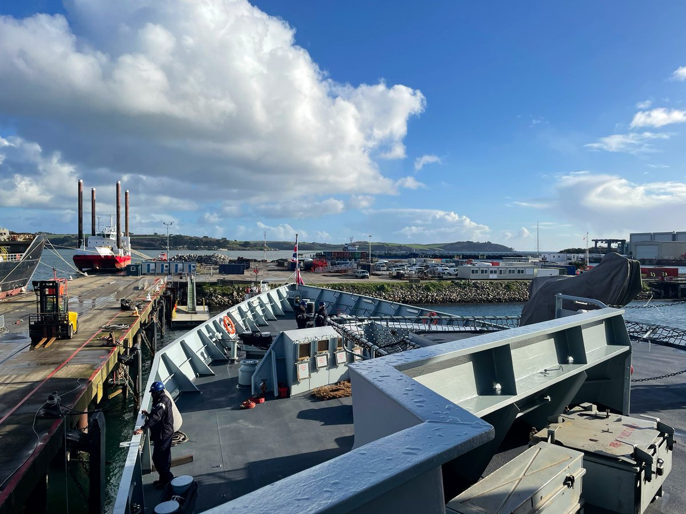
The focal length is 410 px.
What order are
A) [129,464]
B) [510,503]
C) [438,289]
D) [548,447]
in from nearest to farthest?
[510,503] → [548,447] → [129,464] → [438,289]

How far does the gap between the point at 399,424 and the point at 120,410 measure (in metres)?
17.2

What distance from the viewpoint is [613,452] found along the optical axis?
3770 mm

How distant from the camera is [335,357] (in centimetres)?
916

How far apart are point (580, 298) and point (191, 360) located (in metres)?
8.60

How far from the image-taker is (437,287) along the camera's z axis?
52.9 metres

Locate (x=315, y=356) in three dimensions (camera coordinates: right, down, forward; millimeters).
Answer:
(-594, 2126, 8805)

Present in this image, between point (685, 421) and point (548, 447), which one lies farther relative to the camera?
point (685, 421)

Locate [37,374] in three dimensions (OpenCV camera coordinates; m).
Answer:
(-8.61, 3.31, 11.58)

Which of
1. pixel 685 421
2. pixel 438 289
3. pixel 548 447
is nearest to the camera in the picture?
pixel 548 447

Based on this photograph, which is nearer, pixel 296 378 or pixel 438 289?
pixel 296 378

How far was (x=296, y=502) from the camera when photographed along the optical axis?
1254 mm

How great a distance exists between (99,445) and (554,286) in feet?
30.9

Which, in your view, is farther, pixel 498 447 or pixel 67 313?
pixel 67 313

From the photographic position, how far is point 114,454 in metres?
12.5

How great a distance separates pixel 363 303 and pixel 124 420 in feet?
34.1

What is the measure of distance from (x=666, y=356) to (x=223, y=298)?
39695 millimetres

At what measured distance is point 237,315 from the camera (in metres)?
15.6

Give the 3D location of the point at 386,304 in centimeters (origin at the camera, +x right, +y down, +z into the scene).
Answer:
(192, 212, 1823)

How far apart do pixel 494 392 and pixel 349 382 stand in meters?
6.35

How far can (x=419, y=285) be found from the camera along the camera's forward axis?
5259 cm

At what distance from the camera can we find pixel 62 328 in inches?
621

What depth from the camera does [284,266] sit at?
76062 millimetres
